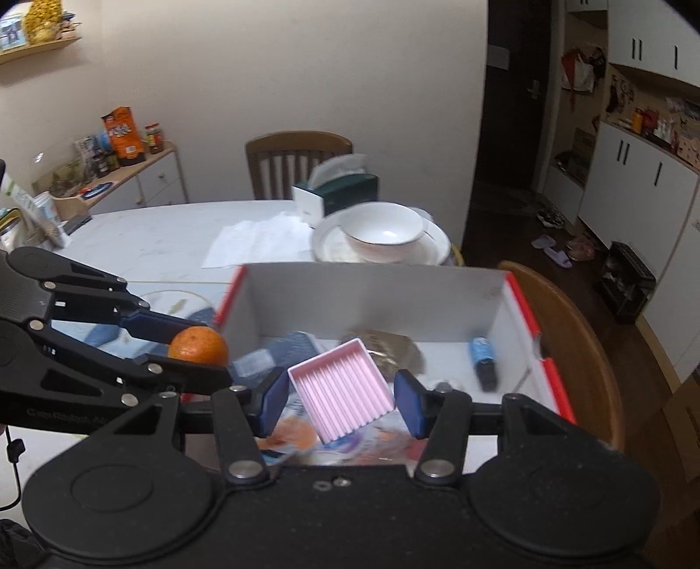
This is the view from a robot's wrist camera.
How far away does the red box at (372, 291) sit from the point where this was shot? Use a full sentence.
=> Measured from the camera, the red box at (372, 291) is 13.3 in away.
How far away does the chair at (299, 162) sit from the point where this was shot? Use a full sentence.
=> Measured from the camera, the chair at (299, 162) is 49.5 in away.
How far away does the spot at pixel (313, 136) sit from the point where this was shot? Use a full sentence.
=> Measured from the camera, the spot at pixel (313, 136) is 44.8 in away.
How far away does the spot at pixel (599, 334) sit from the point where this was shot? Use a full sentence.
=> Measured from the camera, the spot at pixel (599, 334) is 53.2 in away.
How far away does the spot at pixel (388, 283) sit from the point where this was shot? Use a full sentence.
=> Measured from the camera, the spot at pixel (388, 283) is 13.0 in away.
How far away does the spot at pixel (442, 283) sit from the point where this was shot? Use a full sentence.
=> Measured from the camera, the spot at pixel (442, 283) is 12.8 in away.
